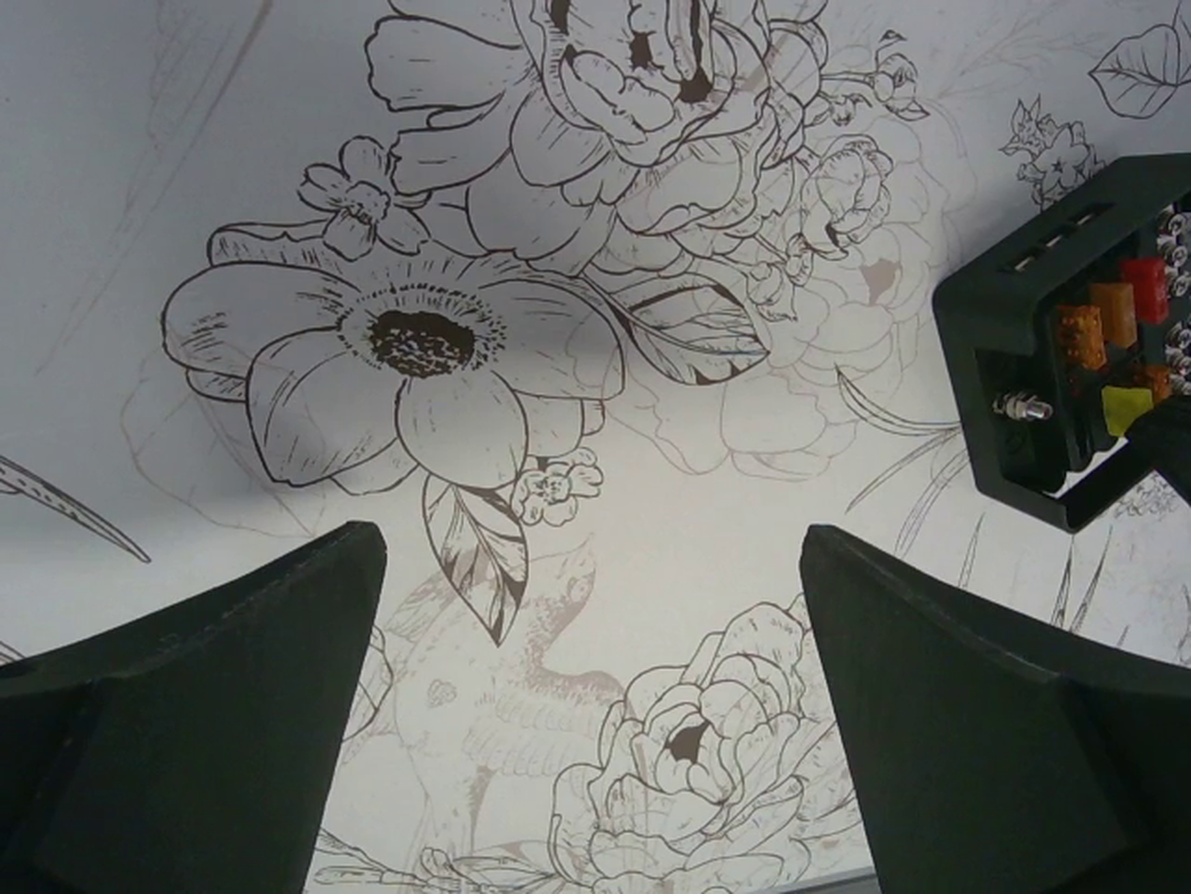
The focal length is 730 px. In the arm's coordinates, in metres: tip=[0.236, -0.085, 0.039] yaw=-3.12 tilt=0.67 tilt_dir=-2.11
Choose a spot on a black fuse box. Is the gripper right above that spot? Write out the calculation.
Black fuse box: pixel (1031, 317)
Going straight down, the gripper lands at: (514, 478)
Gap right in the image ≈ 0.133 m
Gap up in the image ≈ 0.037 m
Image right, in the arm's axes = (cos(yaw), sin(yaw)) = (cos(-3.12), sin(-3.12)) = (-1.000, -0.022)
Image up, in the arm's axes = (-sin(yaw), cos(yaw)) = (0.022, -1.000)
Move = gap right * image right + gap up * image up = 0.133 * (-1.000, -0.022) + 0.037 * (0.022, -1.000) = (-0.132, -0.040) m
Target = tip + move = (0.236, -0.085) + (-0.132, -0.040) = (0.104, -0.125) m
Distance to move = sqrt((-0.132)^2 + (-0.040)^2) = 0.138 m
Lined up (within 0.02 m)? 0.138 >= 0.02, so no
